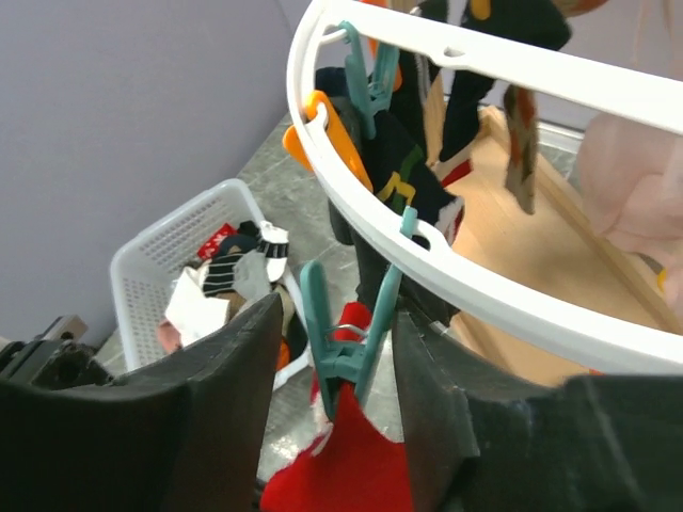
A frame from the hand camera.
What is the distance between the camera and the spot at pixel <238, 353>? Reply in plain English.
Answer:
It's 9.6 cm away.
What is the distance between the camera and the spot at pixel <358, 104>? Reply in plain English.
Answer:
It's 18.1 cm away.
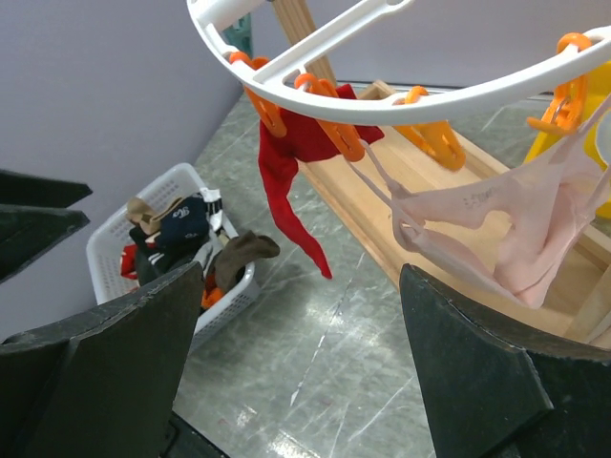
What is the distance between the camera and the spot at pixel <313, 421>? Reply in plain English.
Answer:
It's 52.5 cm away.
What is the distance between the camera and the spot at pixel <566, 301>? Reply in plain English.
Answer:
It's 47.6 cm away.
